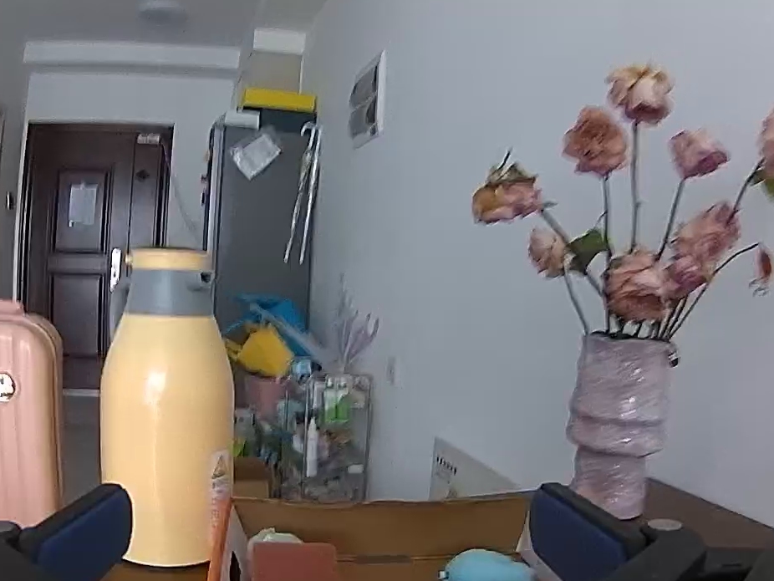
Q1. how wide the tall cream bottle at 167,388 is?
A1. 13 cm

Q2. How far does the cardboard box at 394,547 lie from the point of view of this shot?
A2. 63 cm

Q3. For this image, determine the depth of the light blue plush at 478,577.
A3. 53 cm

